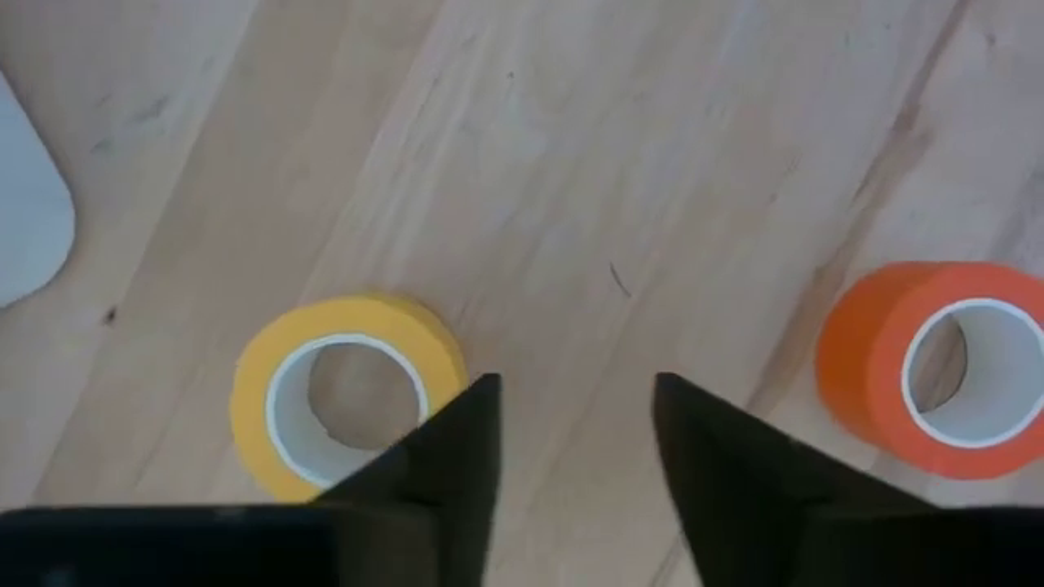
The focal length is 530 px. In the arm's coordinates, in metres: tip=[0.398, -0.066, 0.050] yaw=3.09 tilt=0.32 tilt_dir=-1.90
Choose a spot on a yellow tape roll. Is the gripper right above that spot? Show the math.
Yellow tape roll: at (299, 462)
Spot straight below the gripper: (544, 353)
Offset right in the image ≈ -0.068 m
Offset up in the image ≈ -0.026 m
Image right, in the arm's axes = (cos(yaw), sin(yaw)) = (cos(3.09), sin(3.09)) = (-0.999, 0.052)
Image up, in the arm's axes = (-sin(yaw), cos(yaw)) = (-0.052, -0.999)
Move = offset right × image right + offset up × image up = -0.068 × (-0.999, 0.052) + (-0.026) × (-0.052, -0.999) = (0.069, 0.022) m
New position = tip + move = (0.398, -0.066) + (0.069, 0.022) = (0.467, -0.044) m
Length of the move = √(0.069² + 0.022²) = 0.072 m
Lined up (within 0.02 m)? 0.072 ≥ 0.02, so no
